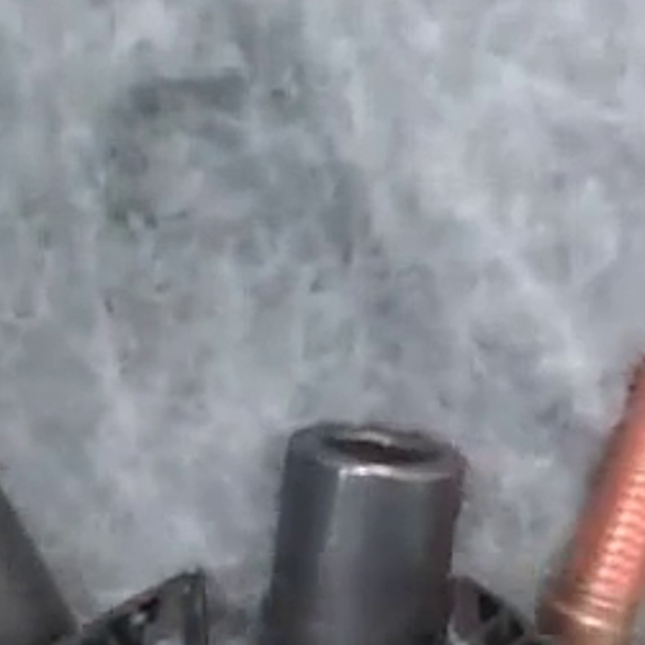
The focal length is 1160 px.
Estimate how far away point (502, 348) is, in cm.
13.1
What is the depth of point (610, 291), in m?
0.13
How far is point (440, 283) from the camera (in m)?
0.13
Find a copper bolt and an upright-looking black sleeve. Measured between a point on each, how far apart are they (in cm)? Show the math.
Copper bolt: pixel (630, 502), depth ~ 12.8 cm
Upright-looking black sleeve: pixel (358, 597), depth ~ 12.1 cm
Offset across the image ~ 3.2 cm
Depth offset = 12.8 - 12.1 = 0.7 cm
Total distance = sqrt(offset across the image**2 + depth offset**2) = sqrt(3.2**2 + 0.7**2) = 3.3 cm
